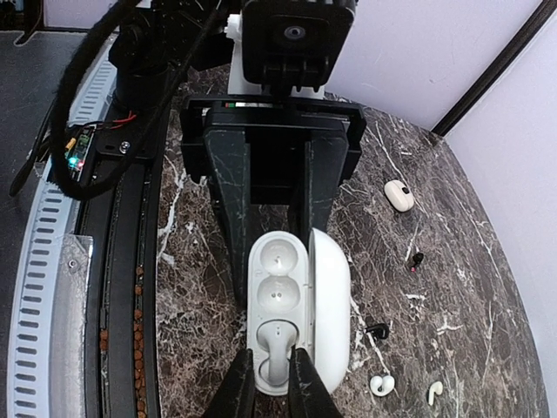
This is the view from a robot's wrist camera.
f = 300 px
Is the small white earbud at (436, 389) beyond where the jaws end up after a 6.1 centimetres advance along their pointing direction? Yes.
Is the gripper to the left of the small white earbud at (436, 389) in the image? Yes.
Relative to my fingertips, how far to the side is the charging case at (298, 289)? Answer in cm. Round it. Right 1 centimetre.
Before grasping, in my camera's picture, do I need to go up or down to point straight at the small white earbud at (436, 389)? Down.
